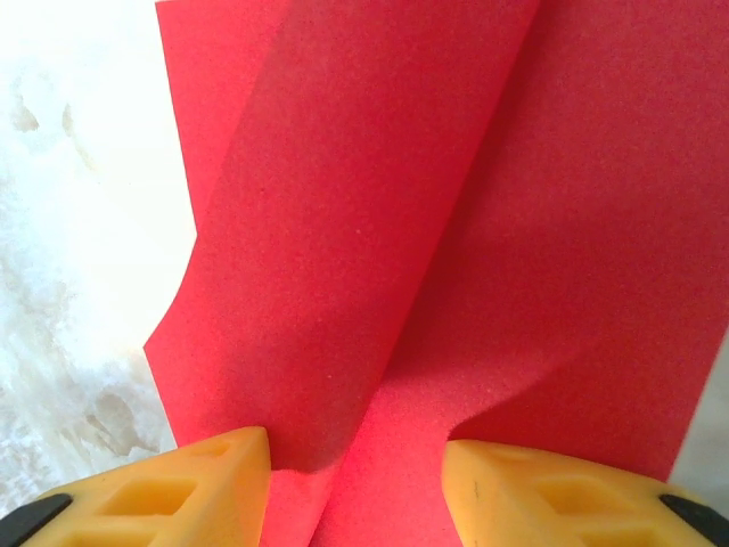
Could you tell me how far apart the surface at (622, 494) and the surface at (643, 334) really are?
The Euclidean distance from the surface at (622, 494) to the surface at (643, 334) measures 2.3 cm.
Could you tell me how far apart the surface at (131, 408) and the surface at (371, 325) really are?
The Euclidean distance from the surface at (131, 408) to the surface at (371, 325) measures 11.1 cm.
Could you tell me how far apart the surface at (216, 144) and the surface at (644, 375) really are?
The Euclidean distance from the surface at (216, 144) to the surface at (644, 375) measures 8.6 cm.
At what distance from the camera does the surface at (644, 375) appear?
The surface at (644, 375) sits 6.8 cm from the camera.
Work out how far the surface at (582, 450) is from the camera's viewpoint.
The range from the camera to the surface at (582, 450) is 7.4 cm.
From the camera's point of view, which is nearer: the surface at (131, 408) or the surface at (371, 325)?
Of the surface at (131, 408) and the surface at (371, 325), the shallower in depth is the surface at (371, 325).
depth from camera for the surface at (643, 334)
The distance between the lens and the surface at (643, 334) is 6.7 cm.
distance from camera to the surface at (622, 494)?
From the viewpoint of this photo, the surface at (622, 494) is 6.3 cm away.
